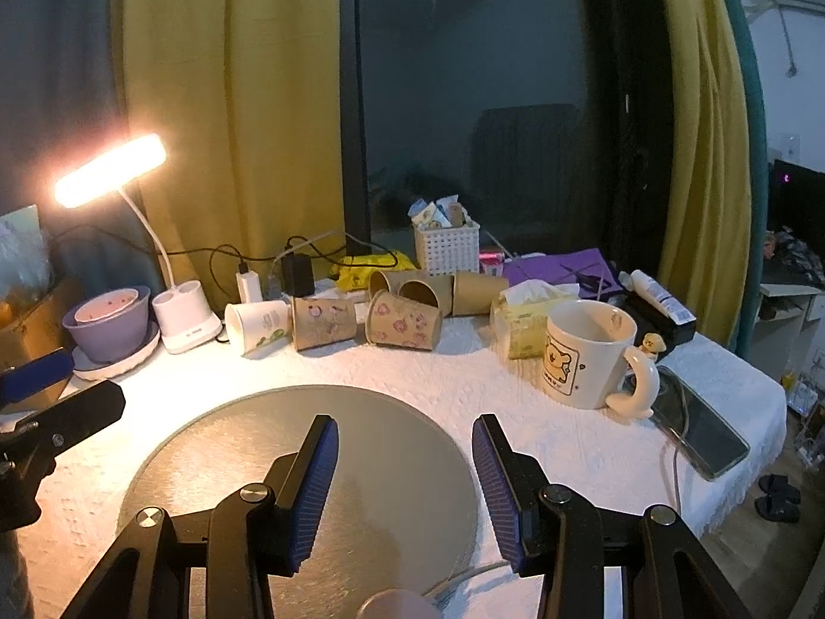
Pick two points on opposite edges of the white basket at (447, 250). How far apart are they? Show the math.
Actual size ≈ 10.4 cm
Edge pixels: (416, 251), (479, 246)
Size in pixels = √((479 - 416)² + (251 - 246)²) = 63 px
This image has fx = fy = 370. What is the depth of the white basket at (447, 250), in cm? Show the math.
Depth = focal length · actual size / size in pixels = 370 · 10.4 / 63 = 61.1 cm
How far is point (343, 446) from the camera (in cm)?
32.0
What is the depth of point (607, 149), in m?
0.912
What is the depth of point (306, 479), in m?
0.086
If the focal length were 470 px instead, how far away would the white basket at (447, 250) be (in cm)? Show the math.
Depth = focal length · actual size / size in pixels = 470 · 10.4 / 63 = 77.6 cm
